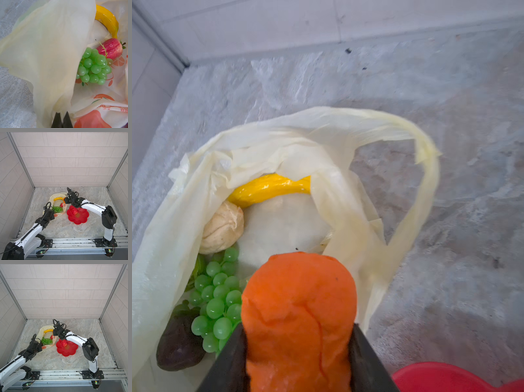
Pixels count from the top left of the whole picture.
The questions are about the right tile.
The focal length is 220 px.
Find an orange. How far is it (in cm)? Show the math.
Pixel: (297, 291)
Edges: (242, 321), (353, 321)
Size in pixels = 353 - 242 = 111 px
Real size: about 4.0 cm
Distance from the camera = focal length * real size / size in pixels = 220 * 4.0 / 111 = 7.9 cm
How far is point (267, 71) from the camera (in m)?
0.41
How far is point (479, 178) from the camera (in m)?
0.23
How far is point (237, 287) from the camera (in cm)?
26.9
